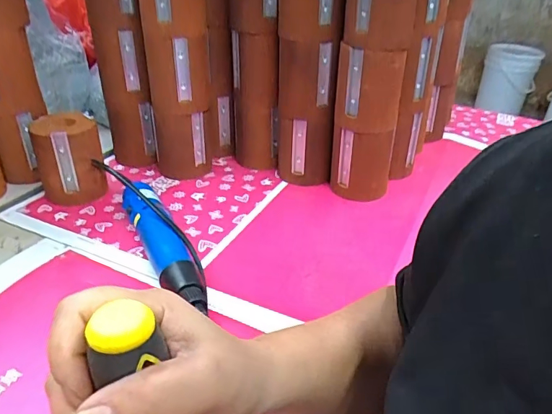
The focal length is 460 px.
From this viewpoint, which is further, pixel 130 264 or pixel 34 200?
pixel 34 200

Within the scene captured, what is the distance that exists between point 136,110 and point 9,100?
156mm

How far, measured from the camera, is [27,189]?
60.8 centimetres

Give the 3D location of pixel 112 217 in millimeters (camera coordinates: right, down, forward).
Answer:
(-205, 13, 578)

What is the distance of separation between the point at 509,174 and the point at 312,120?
0.404 metres

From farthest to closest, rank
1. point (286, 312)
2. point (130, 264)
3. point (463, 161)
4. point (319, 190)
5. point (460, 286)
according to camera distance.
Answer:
point (463, 161) → point (319, 190) → point (130, 264) → point (286, 312) → point (460, 286)

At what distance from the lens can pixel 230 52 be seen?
0.623 metres

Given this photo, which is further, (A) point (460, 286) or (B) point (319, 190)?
(B) point (319, 190)

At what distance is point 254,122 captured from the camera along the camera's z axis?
2.213ft

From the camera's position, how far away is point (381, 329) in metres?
0.295

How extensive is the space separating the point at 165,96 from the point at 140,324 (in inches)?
19.02

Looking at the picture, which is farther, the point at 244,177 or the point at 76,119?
the point at 244,177

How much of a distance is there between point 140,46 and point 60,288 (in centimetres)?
31.8

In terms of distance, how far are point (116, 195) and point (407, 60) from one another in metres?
0.406

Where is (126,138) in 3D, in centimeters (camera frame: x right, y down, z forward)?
(-22.3, -10.3, 69.0)

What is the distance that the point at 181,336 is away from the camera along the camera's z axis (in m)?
0.197

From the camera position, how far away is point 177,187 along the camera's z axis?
2.117ft

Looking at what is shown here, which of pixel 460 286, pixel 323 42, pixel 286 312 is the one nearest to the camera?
pixel 460 286

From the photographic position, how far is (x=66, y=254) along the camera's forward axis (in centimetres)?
51.4

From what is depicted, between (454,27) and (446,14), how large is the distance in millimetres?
63

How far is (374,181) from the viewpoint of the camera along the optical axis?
0.597m

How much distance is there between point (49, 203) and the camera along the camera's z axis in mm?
602

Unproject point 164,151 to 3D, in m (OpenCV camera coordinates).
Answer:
(-0.159, -0.080, 0.662)
